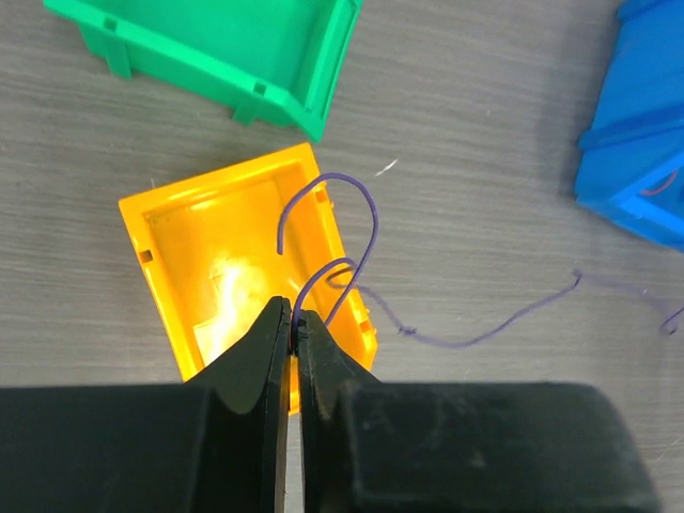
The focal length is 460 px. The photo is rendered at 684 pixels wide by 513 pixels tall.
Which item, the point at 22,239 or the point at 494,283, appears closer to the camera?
the point at 22,239

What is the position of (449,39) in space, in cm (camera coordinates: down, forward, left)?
(-18.9, 41.0, -9.2)

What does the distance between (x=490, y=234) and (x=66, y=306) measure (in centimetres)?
35.2

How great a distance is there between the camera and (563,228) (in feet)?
1.50

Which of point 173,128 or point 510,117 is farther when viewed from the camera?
point 510,117

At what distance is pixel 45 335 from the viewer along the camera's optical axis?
0.30m

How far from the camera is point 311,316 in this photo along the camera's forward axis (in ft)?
0.41

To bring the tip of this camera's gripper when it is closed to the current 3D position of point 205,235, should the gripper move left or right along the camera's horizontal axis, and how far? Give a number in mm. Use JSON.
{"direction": "left", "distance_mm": 86}

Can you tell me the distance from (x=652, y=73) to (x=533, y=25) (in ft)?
0.35

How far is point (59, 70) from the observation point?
0.30 metres

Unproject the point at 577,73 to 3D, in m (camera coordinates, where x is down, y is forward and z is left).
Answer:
(-0.175, 0.460, -0.224)

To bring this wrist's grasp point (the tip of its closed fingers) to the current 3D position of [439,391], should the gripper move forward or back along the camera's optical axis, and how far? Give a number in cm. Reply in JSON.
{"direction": "back", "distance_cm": 11.3}

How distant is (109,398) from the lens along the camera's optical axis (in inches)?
1.27

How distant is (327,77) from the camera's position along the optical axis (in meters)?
0.33

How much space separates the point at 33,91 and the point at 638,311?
574 millimetres

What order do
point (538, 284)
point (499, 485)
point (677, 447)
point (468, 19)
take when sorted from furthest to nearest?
point (677, 447)
point (538, 284)
point (468, 19)
point (499, 485)

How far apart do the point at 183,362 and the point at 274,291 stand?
11.0cm

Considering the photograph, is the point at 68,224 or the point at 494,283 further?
the point at 494,283

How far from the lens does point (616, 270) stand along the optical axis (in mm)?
482

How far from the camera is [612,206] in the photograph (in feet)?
1.35

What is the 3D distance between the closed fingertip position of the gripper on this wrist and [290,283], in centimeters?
21.5

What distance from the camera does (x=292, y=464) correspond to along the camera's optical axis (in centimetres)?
8.7

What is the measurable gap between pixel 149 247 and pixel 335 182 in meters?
0.17

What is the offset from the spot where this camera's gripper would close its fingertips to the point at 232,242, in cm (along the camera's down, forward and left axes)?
(-3.0, 19.8, 6.8)

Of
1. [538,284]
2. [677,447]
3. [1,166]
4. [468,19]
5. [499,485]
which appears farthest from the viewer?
[677,447]

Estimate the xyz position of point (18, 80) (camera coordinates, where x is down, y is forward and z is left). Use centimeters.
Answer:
(-12.0, 29.4, 22.0)

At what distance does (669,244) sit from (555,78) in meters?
0.19
